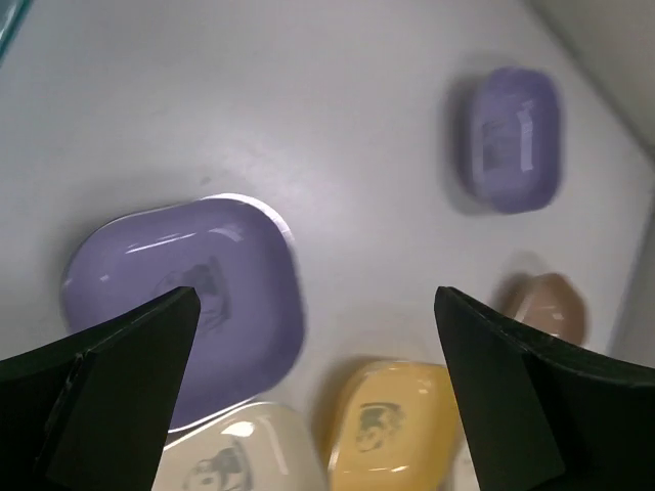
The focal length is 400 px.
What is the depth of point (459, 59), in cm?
39.7
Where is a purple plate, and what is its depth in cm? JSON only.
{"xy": [513, 173], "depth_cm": 44.8}
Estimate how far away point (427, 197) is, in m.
0.392
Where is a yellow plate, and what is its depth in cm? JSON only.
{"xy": [394, 437], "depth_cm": 39.8}
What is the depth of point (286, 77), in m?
0.309
